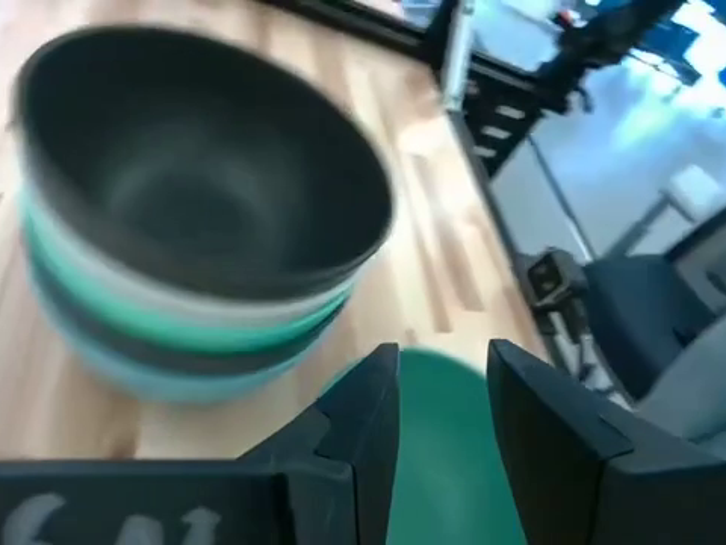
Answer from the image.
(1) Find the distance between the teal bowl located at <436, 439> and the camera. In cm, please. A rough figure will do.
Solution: About 31 cm
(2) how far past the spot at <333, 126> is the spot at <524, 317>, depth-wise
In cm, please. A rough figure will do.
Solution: About 19 cm
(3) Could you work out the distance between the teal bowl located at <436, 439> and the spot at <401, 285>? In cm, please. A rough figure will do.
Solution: About 14 cm
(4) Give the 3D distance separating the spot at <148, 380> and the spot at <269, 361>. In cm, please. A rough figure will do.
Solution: About 5 cm
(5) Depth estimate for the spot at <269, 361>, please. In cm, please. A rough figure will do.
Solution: About 20 cm
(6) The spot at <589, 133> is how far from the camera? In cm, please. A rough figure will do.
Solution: About 333 cm
